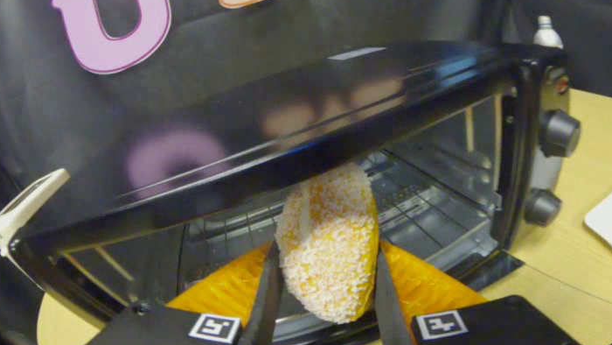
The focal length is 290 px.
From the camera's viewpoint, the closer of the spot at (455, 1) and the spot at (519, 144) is the spot at (519, 144).
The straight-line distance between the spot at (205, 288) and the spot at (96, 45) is 60 centimeters.
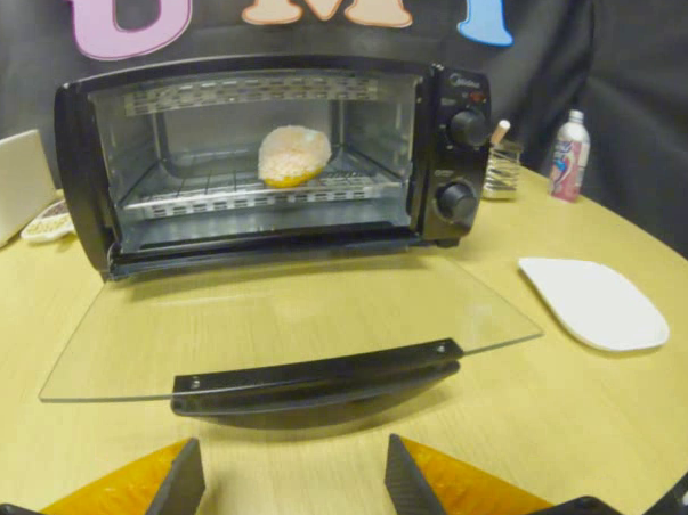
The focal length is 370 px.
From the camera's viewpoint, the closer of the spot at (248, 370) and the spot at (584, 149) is the spot at (248, 370).
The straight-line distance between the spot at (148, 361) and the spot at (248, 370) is 10 centimeters.
